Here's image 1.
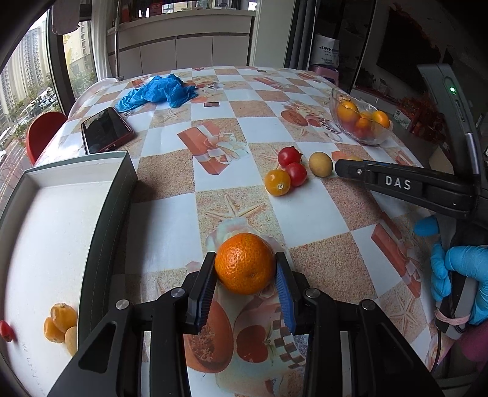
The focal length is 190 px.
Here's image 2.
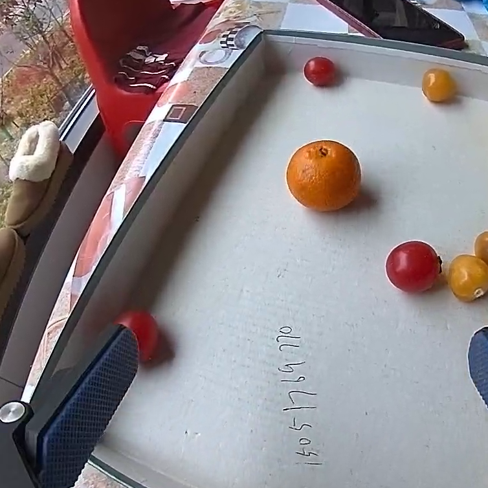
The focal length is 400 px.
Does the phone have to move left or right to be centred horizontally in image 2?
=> left
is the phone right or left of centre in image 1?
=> left
